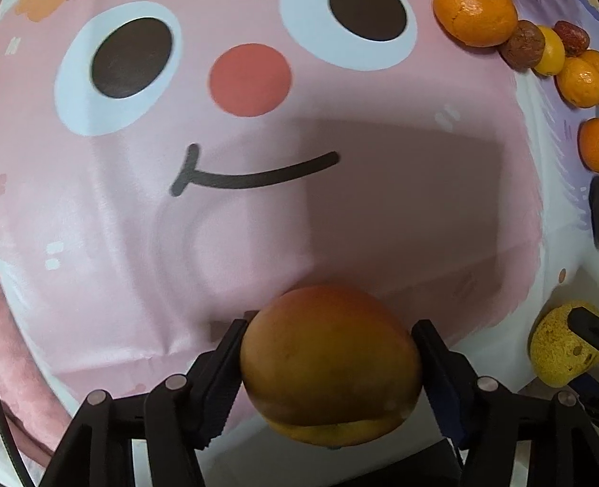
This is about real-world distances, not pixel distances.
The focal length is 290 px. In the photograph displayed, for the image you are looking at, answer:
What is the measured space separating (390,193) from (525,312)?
0.410 feet

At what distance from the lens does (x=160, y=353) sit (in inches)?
4.10

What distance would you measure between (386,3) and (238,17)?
0.062 meters

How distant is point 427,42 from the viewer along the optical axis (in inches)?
3.81

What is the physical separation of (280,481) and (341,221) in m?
0.156

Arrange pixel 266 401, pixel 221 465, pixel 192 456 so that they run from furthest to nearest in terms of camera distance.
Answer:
1. pixel 221 465
2. pixel 266 401
3. pixel 192 456

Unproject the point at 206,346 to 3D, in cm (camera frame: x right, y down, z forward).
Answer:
(-3.7, 4.0, 10.7)

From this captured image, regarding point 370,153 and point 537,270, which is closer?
point 370,153

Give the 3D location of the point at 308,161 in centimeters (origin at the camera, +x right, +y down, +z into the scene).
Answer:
(0.3, -2.9, 10.0)

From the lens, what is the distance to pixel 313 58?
3.64 inches

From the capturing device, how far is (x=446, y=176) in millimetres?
110

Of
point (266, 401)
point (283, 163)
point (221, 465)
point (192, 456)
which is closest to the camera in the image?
point (192, 456)

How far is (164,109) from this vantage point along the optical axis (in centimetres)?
8.8

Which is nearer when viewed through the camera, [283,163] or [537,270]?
[283,163]

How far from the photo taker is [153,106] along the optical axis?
0.087 metres

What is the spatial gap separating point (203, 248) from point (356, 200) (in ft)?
0.190

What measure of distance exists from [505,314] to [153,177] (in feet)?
0.604

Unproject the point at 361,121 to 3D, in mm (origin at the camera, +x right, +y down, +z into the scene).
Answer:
(22, -45, 100)

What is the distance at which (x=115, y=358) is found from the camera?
0.101 meters

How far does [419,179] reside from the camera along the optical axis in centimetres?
10.8

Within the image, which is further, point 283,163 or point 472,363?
point 472,363

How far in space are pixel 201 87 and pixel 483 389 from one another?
0.428 ft

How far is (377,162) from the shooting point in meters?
0.104
